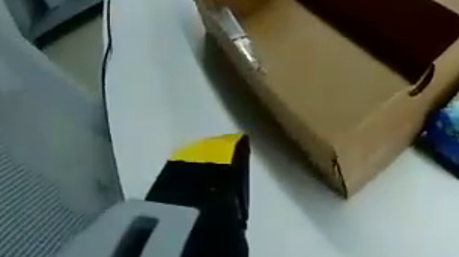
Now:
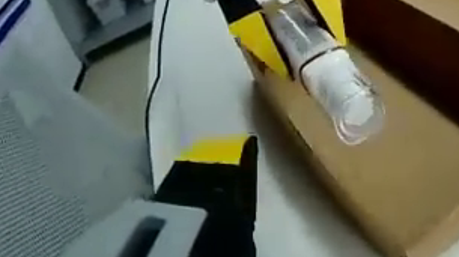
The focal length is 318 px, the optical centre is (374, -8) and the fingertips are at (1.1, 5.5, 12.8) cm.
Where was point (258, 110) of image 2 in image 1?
[207, 49]
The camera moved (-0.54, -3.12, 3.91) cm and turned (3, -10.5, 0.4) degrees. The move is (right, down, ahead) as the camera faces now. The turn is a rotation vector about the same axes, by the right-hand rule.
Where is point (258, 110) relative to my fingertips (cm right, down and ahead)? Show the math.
In image 1: (207, 49)
Lens distortion: too large to triangulate
Depth ≈ 31.7 cm
Right of the camera ≈ -12.9 cm
Down from the camera ≈ 13.0 cm
From the fingertips = (right, down, depth) − fingertips = (-12.9, 13.0, 31.7) − (1.1, 5.5, 12.8) = (-14.0, 7.5, 18.9) cm
Is that point where the fingertips would close? no
